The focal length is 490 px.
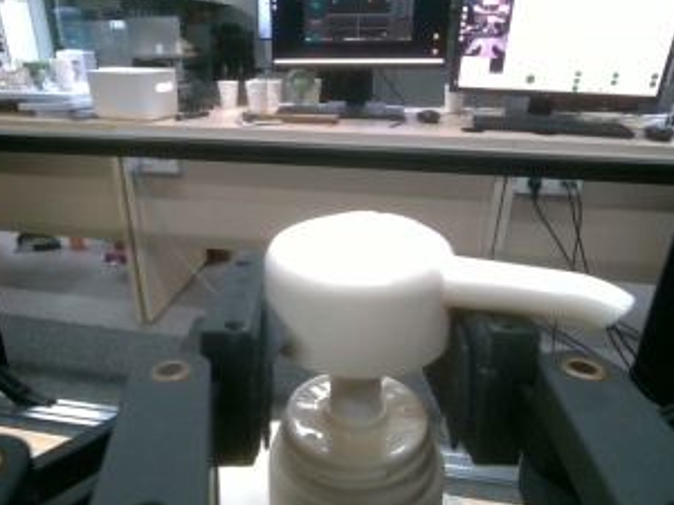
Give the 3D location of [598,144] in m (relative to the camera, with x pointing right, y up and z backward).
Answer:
(0.681, 0.281, -1.319)

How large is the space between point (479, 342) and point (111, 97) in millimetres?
1655

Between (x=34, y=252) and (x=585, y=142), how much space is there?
2.304 meters

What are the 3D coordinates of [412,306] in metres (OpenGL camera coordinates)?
(0.012, -0.008, -0.077)

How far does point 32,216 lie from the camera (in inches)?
65.45

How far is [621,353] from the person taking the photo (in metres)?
1.677

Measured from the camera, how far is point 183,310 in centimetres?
185.4

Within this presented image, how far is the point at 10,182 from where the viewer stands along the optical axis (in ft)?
5.319

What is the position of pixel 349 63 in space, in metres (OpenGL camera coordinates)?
(0.041, 0.665, -1.731)

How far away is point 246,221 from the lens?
156.5 cm

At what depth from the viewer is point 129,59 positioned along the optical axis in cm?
470.9

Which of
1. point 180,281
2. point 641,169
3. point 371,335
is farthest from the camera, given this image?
point 180,281

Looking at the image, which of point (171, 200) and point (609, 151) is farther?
point (171, 200)

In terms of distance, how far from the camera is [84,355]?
5.175ft

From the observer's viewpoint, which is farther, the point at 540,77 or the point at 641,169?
the point at 540,77

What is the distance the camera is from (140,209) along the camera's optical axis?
1.602m

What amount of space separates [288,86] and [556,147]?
3.098 feet

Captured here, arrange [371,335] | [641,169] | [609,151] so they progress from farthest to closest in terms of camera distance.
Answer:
[609,151] → [641,169] → [371,335]

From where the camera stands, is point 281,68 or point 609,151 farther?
point 281,68

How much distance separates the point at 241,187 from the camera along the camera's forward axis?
1522 millimetres

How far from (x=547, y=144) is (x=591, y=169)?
441 mm

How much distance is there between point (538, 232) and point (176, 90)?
1.205m

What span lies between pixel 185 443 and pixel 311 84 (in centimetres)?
187.7
